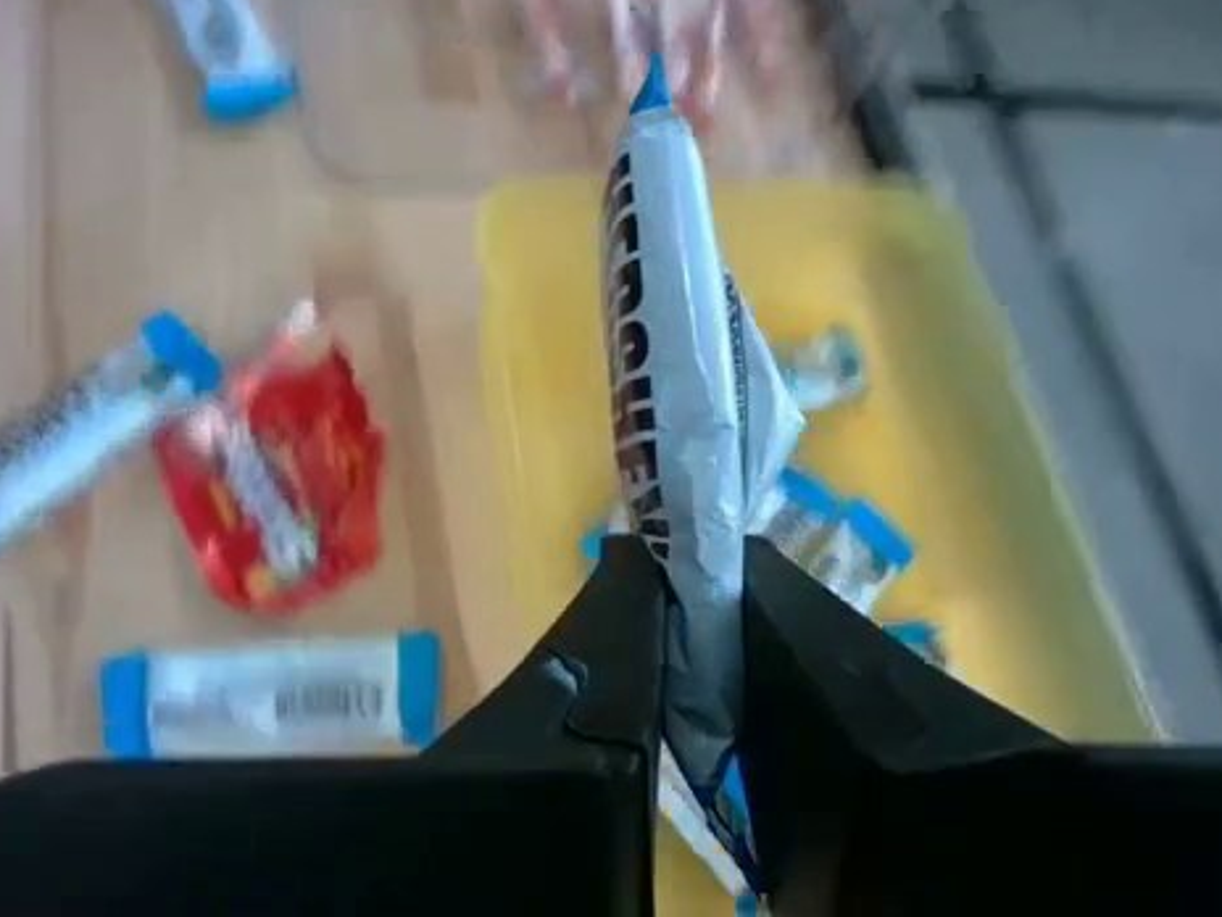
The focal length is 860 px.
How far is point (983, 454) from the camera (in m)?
0.333
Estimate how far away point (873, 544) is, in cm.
32.8
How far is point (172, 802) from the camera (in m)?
0.035
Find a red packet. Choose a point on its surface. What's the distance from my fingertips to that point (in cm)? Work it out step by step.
Where the fingertips would meet: pixel (705, 581), depth ≈ 10.9 cm
Red packet: pixel (298, 399), depth ≈ 29.4 cm
Forward = object depth − fingertip depth = 29.4 − 10.9 = 18.5 cm
Right of the fingertips ≈ -12.1 cm
Down from the fingertips ≈ -3.1 cm
Total distance = √(forward² + right² + down²) = √(18.5² + (-12.1)² + (-3.1)²) = 22.3 cm
